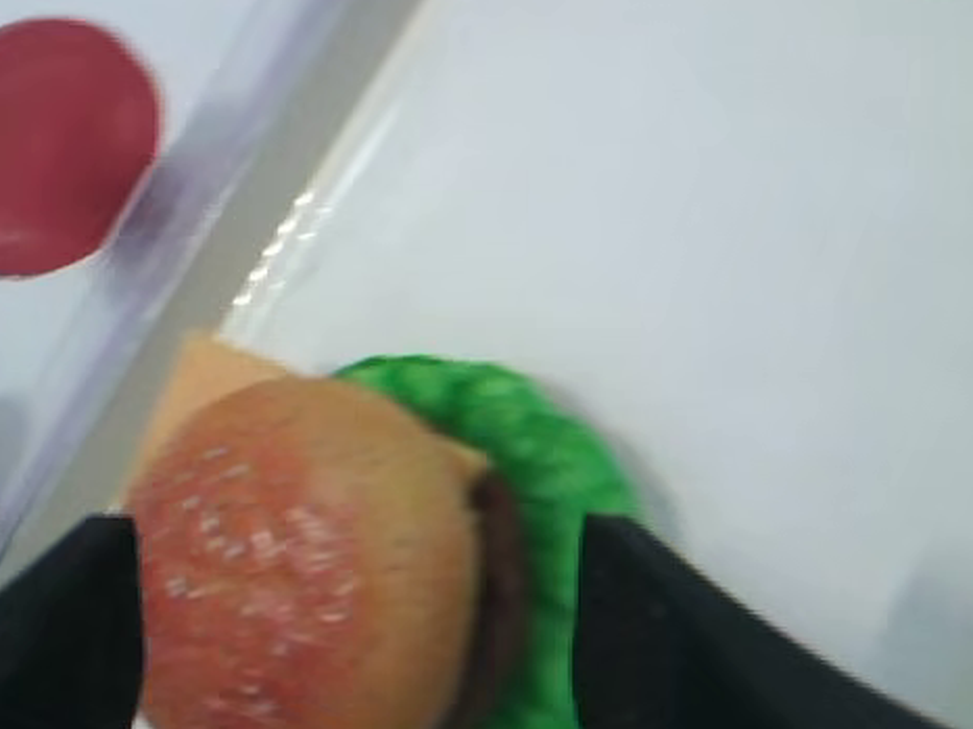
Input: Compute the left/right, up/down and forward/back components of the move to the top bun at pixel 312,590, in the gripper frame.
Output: 0.8 centimeters left, 4.3 centimeters down, 6.2 centimeters forward
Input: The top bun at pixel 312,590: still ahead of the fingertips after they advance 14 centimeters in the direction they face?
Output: nope
